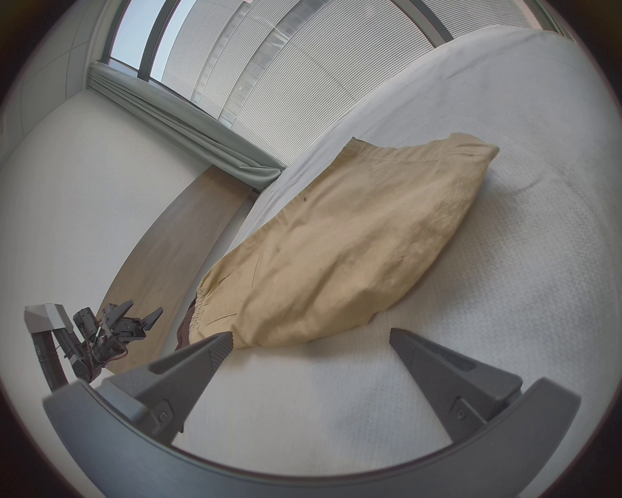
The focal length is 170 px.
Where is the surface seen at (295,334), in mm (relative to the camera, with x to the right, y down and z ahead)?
(-11, 68, 126)

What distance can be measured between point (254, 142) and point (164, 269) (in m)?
1.031

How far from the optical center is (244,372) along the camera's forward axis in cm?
16.9

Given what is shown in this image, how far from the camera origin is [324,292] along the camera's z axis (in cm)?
11.0

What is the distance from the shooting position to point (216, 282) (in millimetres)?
352

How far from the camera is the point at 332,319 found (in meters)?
0.105

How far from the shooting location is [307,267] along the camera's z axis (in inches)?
5.30

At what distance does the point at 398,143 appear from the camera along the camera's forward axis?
0.574ft

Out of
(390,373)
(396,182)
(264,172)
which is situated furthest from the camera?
(264,172)

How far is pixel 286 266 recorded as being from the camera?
0.564 feet

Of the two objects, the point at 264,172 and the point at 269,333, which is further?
the point at 264,172

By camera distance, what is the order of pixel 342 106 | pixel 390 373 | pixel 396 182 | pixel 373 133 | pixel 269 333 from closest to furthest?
pixel 390 373, pixel 396 182, pixel 269 333, pixel 373 133, pixel 342 106

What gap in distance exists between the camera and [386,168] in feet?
0.491

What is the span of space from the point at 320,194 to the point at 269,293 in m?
0.159

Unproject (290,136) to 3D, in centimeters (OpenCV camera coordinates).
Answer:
(-13.2, -76.4, 100.7)

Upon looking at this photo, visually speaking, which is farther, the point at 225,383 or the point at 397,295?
the point at 225,383

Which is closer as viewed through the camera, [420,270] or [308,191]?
[420,270]

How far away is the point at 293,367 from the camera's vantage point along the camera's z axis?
121 mm

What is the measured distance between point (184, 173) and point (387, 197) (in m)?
1.428

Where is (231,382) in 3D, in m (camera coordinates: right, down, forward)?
(-0.106, 0.179, 0.177)

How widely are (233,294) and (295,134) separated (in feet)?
3.655

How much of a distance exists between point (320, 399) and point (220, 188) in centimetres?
134.4

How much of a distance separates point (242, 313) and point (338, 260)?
0.137 m
